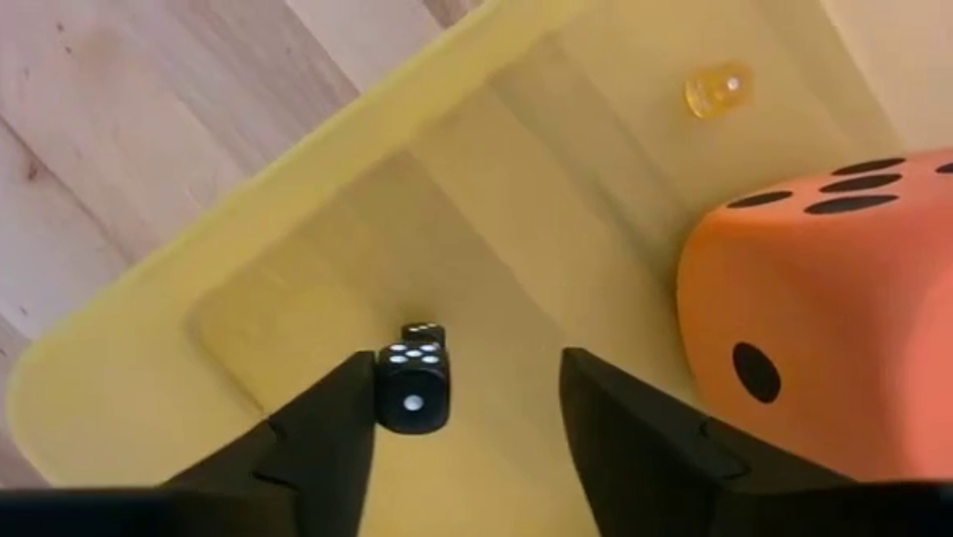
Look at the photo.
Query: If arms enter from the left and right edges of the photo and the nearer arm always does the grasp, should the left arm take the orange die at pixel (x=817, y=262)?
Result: No.
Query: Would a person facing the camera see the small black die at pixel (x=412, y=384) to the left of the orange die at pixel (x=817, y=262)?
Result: No.
